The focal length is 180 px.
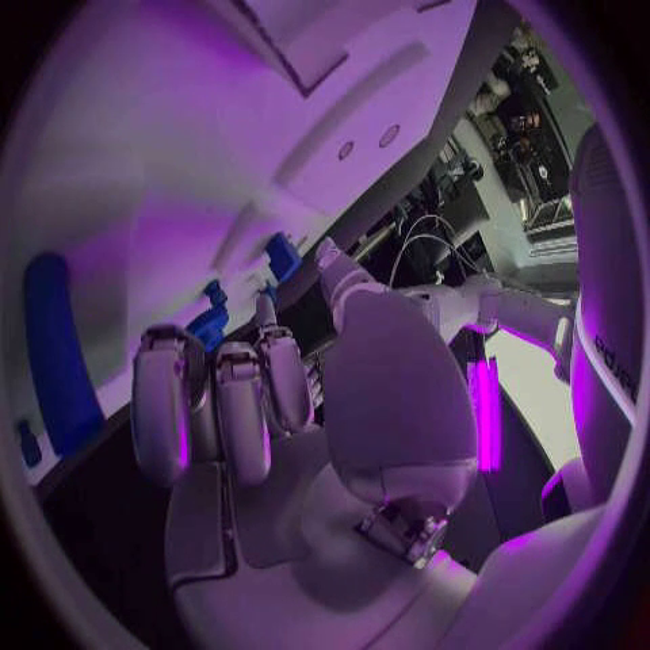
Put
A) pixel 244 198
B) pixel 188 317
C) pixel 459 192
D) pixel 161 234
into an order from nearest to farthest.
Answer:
pixel 161 234, pixel 244 198, pixel 188 317, pixel 459 192

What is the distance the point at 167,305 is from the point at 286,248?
92 mm

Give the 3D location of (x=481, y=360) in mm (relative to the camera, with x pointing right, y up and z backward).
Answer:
(643, -116, -558)

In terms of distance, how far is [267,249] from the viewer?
0.455 ft

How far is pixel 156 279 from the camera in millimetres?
71

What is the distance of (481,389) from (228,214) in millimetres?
862

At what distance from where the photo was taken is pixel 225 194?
0.072m

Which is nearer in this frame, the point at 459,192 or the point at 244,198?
the point at 244,198

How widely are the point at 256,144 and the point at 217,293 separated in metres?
0.095

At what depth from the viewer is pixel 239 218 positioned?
9.2cm

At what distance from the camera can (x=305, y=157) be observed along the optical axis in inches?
3.35

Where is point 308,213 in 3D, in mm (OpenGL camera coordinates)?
(-10, 78, -149)

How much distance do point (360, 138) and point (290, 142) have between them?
54mm

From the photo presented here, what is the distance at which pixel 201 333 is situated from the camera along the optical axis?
153 mm

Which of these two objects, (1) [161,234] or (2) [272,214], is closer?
(1) [161,234]

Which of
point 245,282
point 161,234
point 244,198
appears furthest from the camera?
point 245,282

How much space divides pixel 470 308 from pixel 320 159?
39.0 cm

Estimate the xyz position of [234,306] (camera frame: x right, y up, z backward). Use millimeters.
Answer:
(-106, 18, -213)

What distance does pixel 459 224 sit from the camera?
1015 mm

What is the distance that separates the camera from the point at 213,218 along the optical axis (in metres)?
0.078

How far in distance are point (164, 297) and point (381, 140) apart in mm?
176

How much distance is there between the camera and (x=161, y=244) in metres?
0.061

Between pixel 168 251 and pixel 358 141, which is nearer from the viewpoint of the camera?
pixel 168 251
